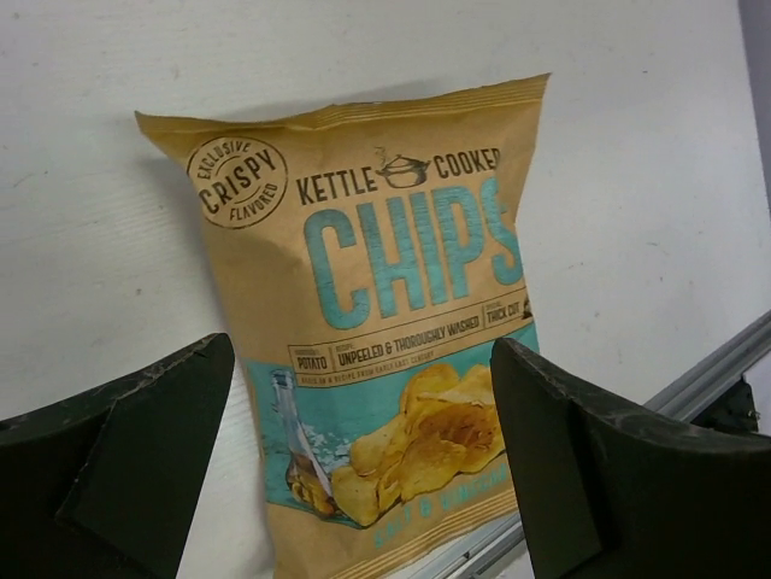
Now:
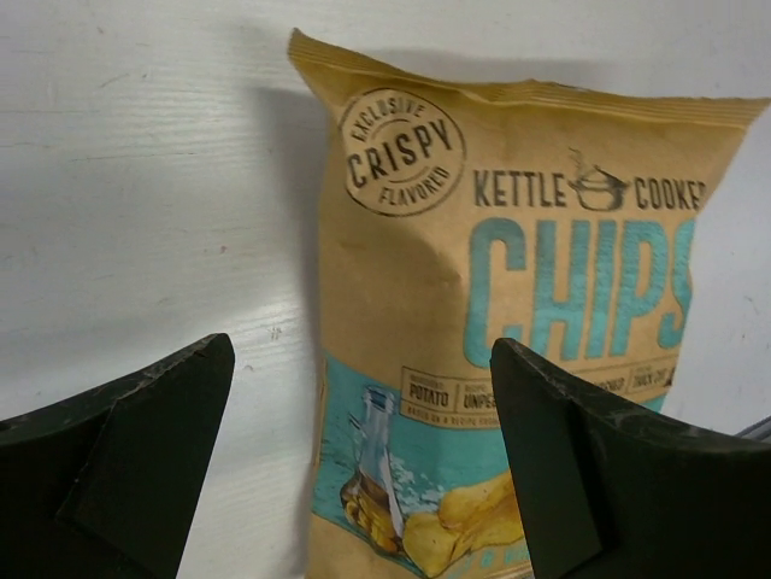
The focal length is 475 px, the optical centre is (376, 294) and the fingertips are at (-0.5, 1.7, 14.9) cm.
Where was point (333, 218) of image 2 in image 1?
[212, 244]
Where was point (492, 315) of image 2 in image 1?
[338, 285]
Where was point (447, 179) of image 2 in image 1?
[276, 190]
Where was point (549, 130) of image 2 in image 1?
[360, 138]
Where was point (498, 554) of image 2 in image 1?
[434, 501]
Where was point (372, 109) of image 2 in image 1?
[211, 154]
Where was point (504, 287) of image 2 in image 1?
[342, 261]
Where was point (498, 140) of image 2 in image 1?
[315, 154]
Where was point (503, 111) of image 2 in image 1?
[323, 133]
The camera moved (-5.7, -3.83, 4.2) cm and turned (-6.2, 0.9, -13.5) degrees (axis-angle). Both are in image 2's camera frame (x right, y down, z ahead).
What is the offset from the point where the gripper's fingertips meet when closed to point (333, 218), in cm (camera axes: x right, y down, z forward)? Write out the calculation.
In image 1: (212, 244)
Lens distortion: small
With the camera's turn undone = (212, 244) rotated by (6.2, -0.9, 13.5) degrees = (223, 152)
Disparity in x = 223 - 333 = -110 px
Pixels from centre = 223 - 376 = -153 px
Depth = (focal length * move right - pixels from centre * move ahead) / disparity = (475 * (-5.7) - (-153) * 4.2) / (-110) = (-2707.5 - (-642.6)) / (-110) = -2064.9 / (-110) = 18.8 cm
Right of the camera = (x - centre x) * depth / focal length = (333 - 376) * 18.8 / 475 = -1.7 cm
Down from the camera = (y - centre y) * depth / focal length = (218 - 294) * 18.8 / 475 = -3.0 cm
From the fingertips = (right, down, depth) - fingertips = (-1.7, -3.0, 18.8) - (-0.5, 1.7, 14.9) = (-1.2, -4.7, 3.9) cm
Would the fingertips close on that exact spot? no
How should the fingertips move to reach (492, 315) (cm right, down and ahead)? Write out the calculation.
In image 1: (338, 285)
Lens distortion: small
With the camera's turn undone = (338, 285) rotated by (6.2, -0.9, 13.5) degrees = (339, 224)
Disparity in x = 339 - 492 = -153 px
Pixels from centre = 339 - 376 = -37 px
Depth = (focal length * move right - pixels from centre * move ahead) / disparity = (475 * (-5.7) - (-37) * 4.2) / (-153) = (-2707.5 - (-155.4)) / (-153) = -2552.1 / (-153) = 16.7 cm
Right of the camera = (x - centre x) * depth / focal length = (492 - 376) * 16.7 / 475 = 4.1 cm
Down from the camera = (y - centre y) * depth / focal length = (315 - 294) * 16.7 / 475 = 0.7 cm
From the fingertips = (right, down, depth) - fingertips = (4.1, 0.7, 16.7) - (-0.5, 1.7, 14.9) = (4.6, -1.0, 1.8) cm
Would the fingertips close on that exact spot? no
